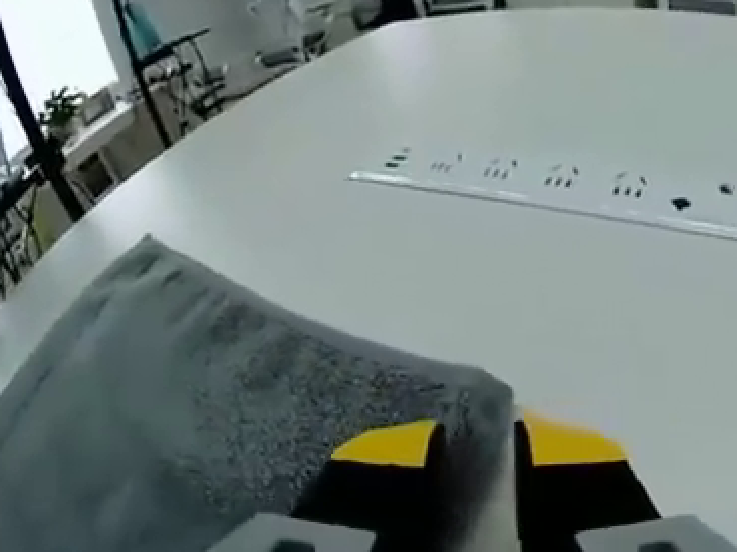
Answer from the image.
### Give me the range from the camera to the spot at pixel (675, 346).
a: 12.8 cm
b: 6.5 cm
a

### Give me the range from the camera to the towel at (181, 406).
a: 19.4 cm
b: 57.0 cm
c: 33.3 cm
a

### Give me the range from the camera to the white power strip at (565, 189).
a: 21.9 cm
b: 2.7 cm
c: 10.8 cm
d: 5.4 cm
a

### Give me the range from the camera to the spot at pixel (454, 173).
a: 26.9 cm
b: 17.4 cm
a

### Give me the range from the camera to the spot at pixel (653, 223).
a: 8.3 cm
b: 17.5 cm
b

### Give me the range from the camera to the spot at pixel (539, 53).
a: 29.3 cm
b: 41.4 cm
b

